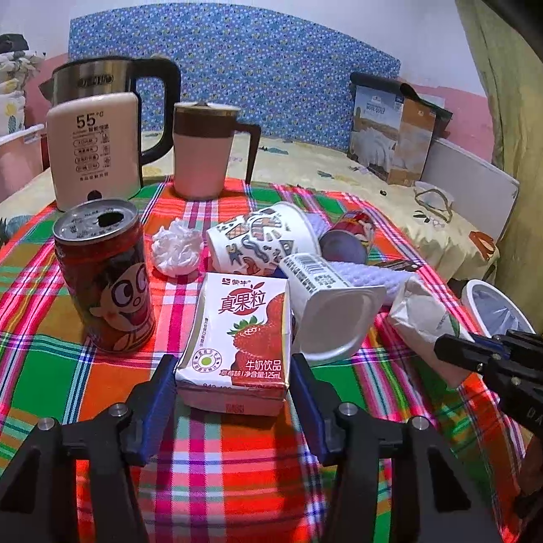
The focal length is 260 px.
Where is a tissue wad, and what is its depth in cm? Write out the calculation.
Location: (177, 246)
Opposite edges: (151, 249), (202, 247)
Size in the image = sqrt((202 - 151)**2 + (249 - 247)**2) = 51 px
True size ~ 4.1 cm
Depth = focal length * true size / size in the image = 260 * 4.1 / 51 = 20.9 cm
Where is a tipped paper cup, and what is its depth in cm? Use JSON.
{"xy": [258, 238], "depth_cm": 19.4}
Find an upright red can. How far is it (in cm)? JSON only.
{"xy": [104, 275], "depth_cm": 11.3}
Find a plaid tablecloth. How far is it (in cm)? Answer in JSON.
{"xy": [29, 376], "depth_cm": 12.3}
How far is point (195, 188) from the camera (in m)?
0.332
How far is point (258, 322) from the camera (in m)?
0.129
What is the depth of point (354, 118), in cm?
113.5
